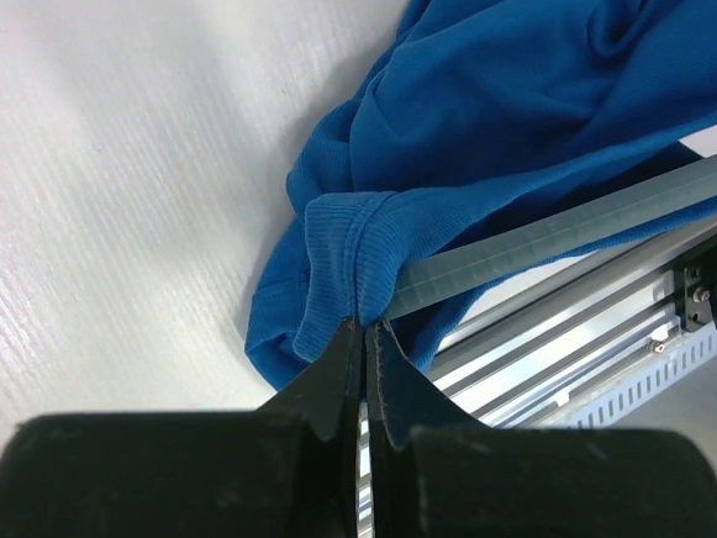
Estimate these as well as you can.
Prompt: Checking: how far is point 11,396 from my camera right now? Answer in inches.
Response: 8.5 inches

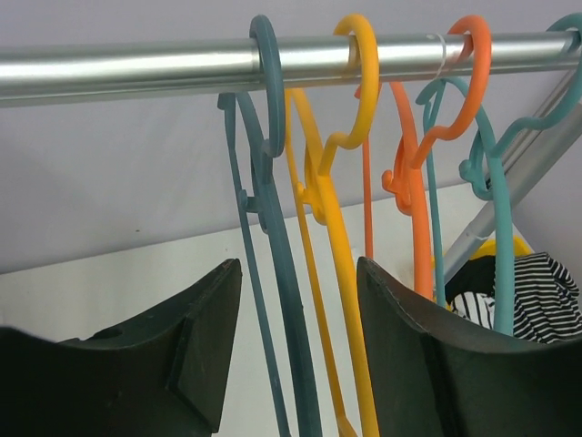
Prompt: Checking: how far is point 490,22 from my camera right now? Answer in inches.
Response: 20.5 inches

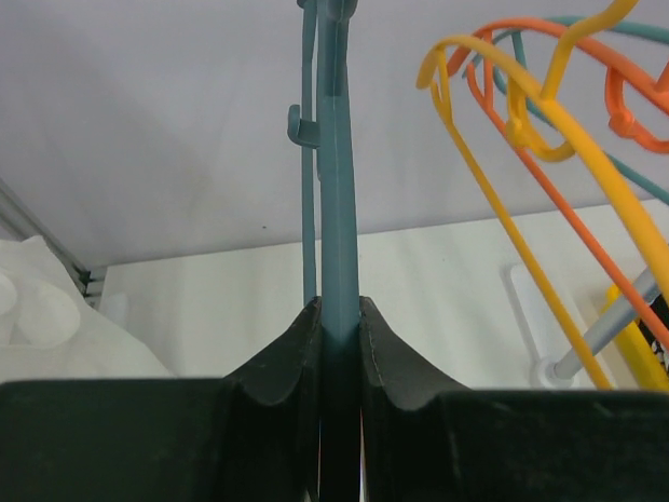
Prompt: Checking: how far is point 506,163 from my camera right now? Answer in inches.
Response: 26.0 inches

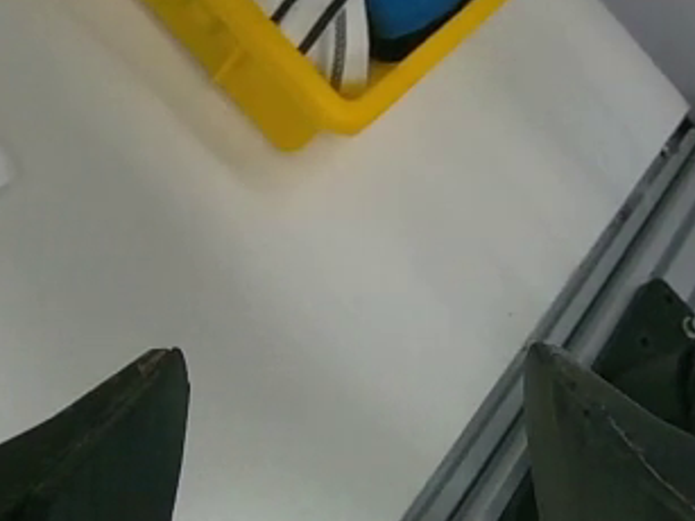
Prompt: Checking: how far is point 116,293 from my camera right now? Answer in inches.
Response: 14.3 inches

